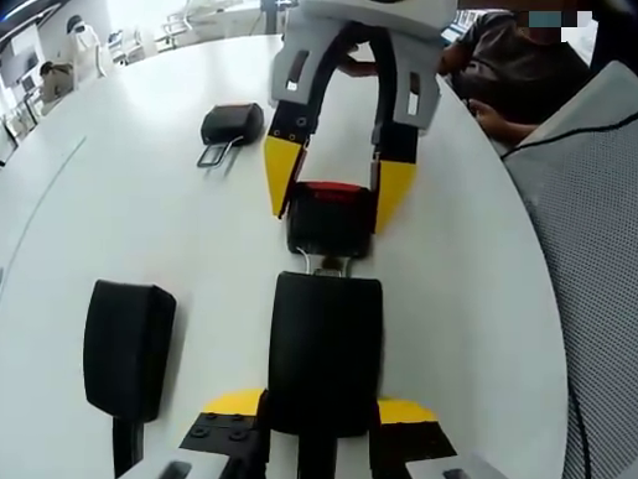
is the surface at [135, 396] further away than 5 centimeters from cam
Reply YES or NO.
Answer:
YES.
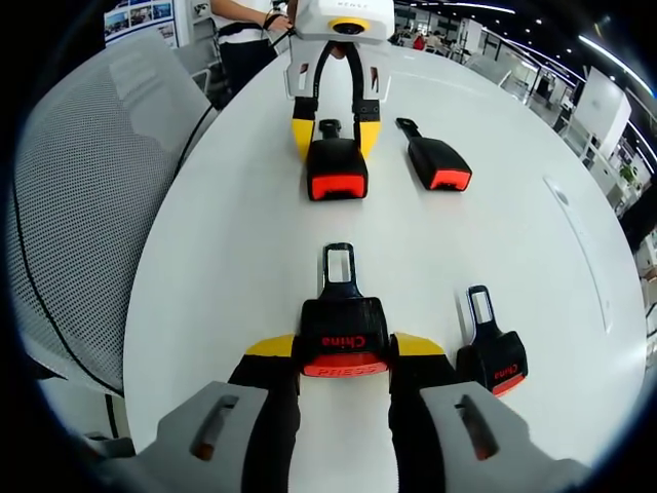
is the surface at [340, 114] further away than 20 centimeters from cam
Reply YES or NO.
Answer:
YES.
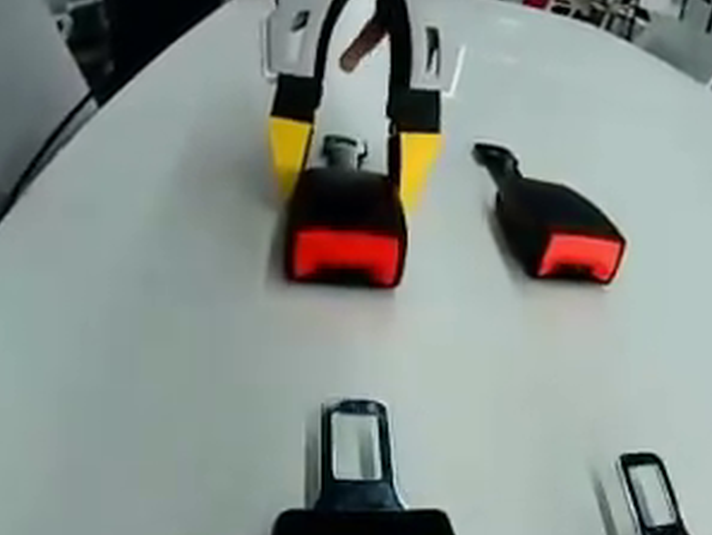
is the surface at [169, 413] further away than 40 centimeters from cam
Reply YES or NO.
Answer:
NO.
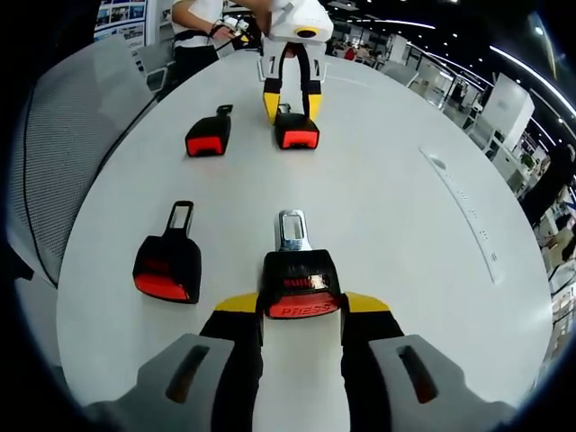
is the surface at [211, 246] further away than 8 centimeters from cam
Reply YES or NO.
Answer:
YES.
